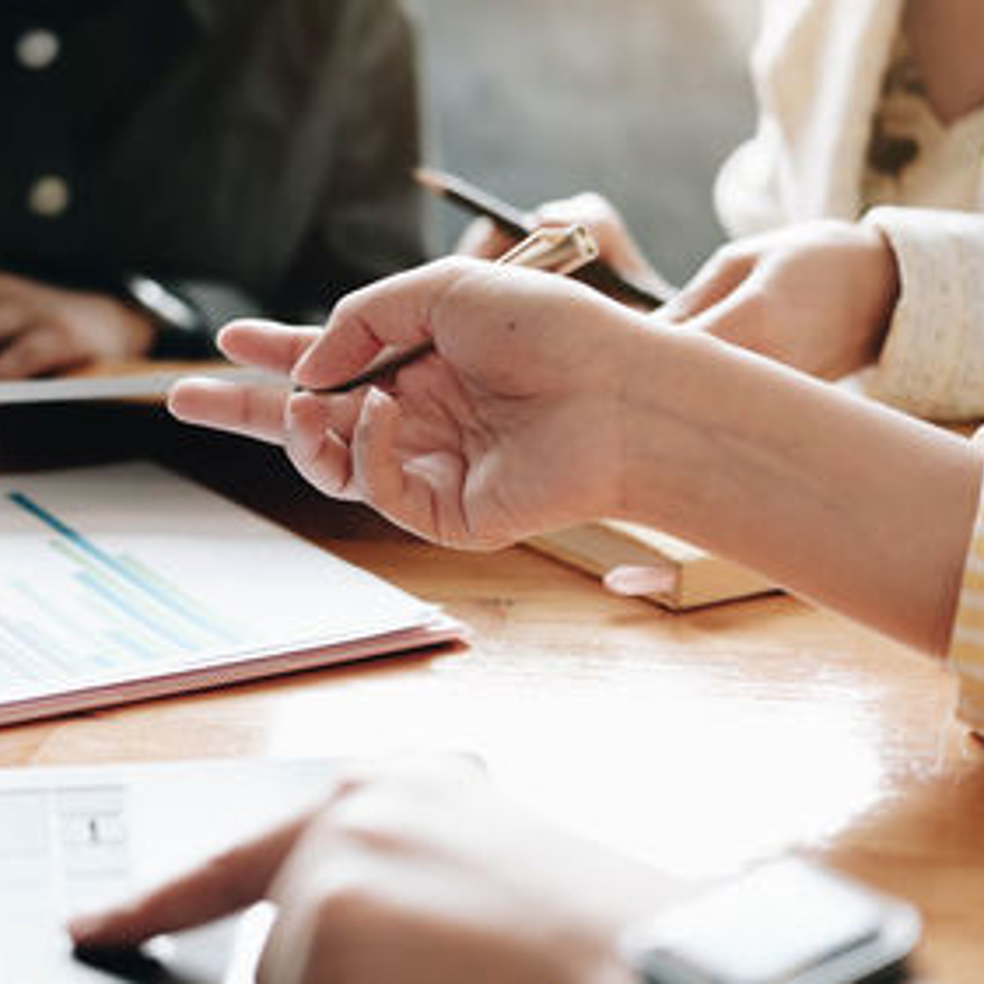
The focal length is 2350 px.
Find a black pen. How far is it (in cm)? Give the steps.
Pixel: (523, 253)
Opposite edges: (320, 393), (586, 232)
Size in the image = √((586 - 320)² + (393 - 232)²) = 311 px
True size ≈ 10.7 cm
Distance from the camera = focal length · true size / size in the image = 2350 · 10.7 / 311 = 80.9 cm
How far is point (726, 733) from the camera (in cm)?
73.3
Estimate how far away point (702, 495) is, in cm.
73.3
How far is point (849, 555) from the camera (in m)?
0.71
